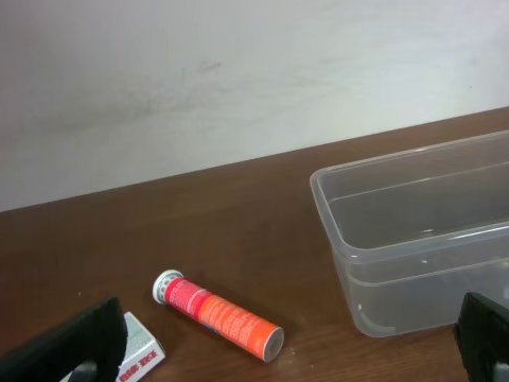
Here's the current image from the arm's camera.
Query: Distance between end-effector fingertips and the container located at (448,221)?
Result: 33.2 cm
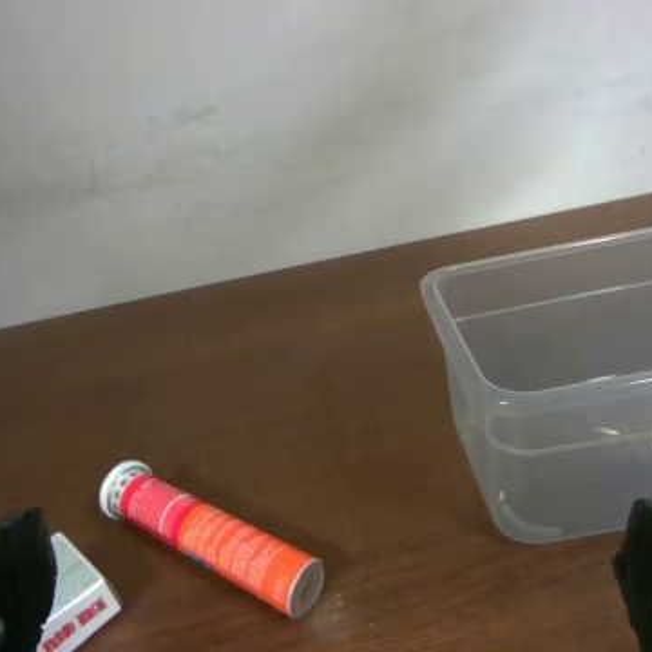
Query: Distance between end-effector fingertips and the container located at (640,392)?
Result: 18.1 cm
